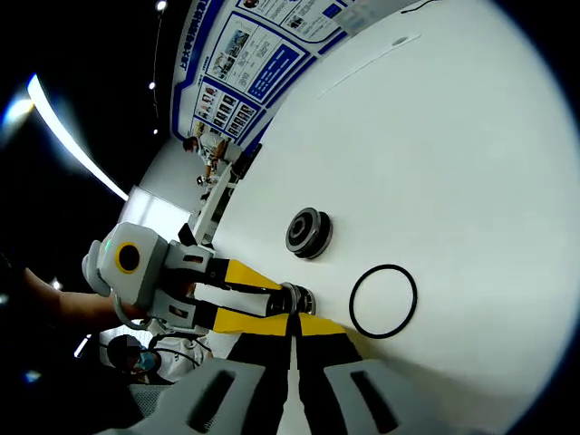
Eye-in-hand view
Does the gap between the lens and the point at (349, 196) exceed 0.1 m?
Yes

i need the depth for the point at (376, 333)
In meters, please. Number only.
0.085

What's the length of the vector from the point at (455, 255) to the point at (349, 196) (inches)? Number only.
4.0

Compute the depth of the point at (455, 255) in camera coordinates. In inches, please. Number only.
2.7

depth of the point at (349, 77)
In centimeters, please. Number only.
29.3

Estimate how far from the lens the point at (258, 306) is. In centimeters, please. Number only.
19.5

